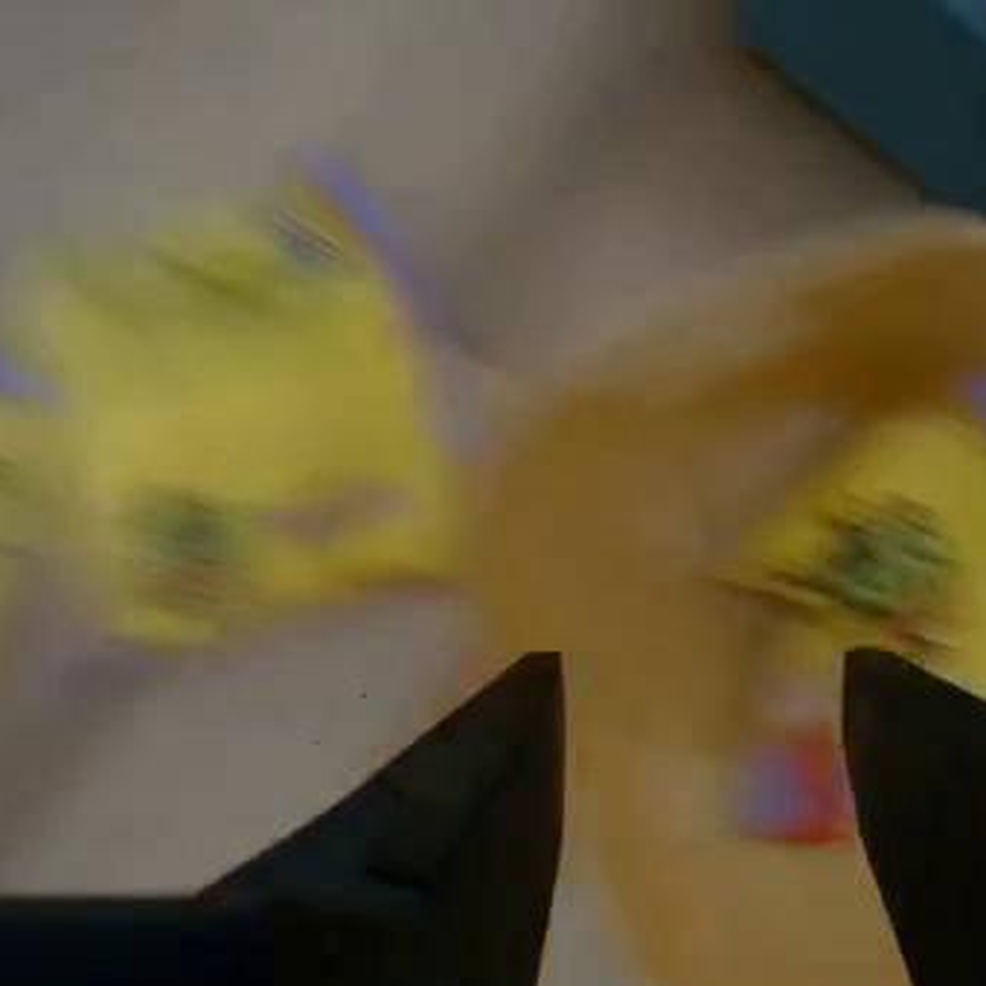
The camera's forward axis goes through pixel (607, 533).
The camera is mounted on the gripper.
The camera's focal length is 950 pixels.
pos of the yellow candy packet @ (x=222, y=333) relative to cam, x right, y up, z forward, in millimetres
(-70, 37, 172)
